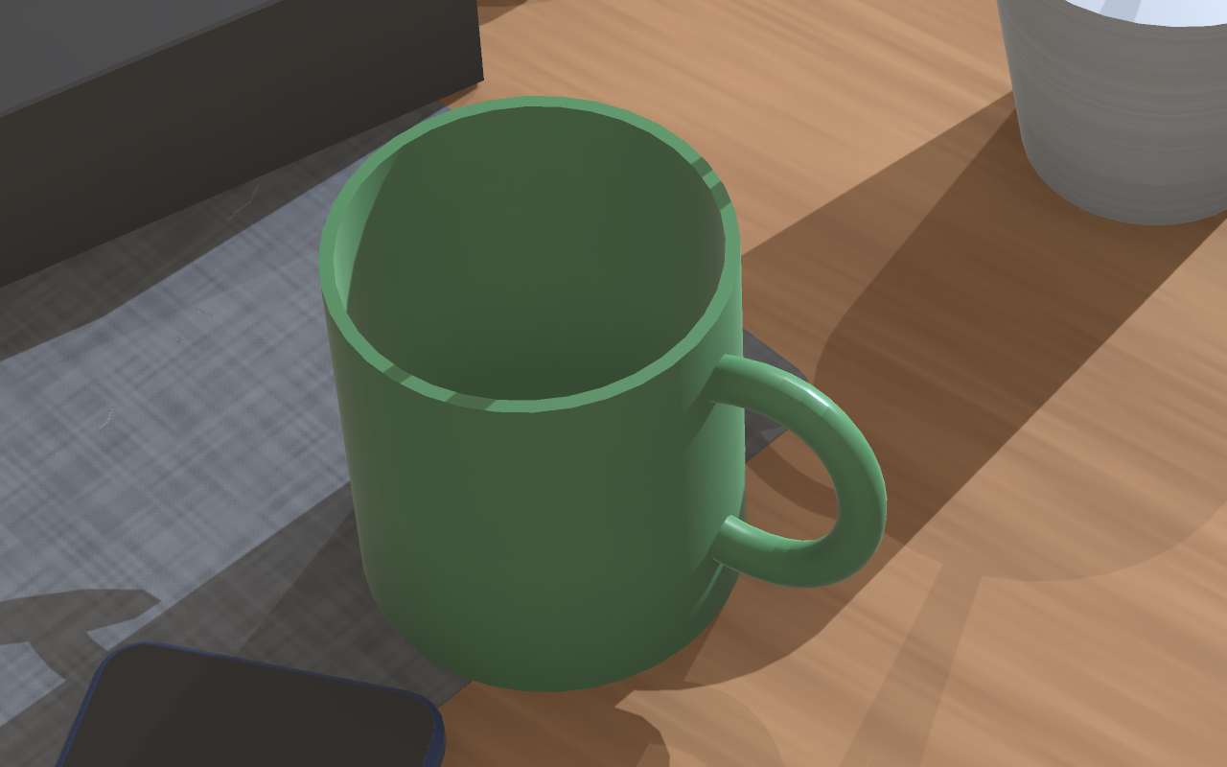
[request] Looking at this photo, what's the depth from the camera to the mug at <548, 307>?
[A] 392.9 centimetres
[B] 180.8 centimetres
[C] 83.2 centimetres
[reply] C
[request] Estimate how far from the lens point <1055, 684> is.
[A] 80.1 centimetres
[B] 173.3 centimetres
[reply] A
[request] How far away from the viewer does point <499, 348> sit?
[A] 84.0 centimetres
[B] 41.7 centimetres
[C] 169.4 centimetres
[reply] A
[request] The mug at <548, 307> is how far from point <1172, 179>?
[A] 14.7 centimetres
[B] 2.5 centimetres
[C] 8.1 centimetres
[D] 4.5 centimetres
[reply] A
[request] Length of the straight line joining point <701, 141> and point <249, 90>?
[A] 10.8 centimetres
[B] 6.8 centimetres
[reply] A
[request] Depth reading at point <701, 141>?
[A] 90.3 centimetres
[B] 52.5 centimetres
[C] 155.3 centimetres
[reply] A
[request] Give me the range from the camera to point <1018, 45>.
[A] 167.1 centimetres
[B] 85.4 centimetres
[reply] B
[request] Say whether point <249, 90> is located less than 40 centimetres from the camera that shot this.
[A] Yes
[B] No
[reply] B
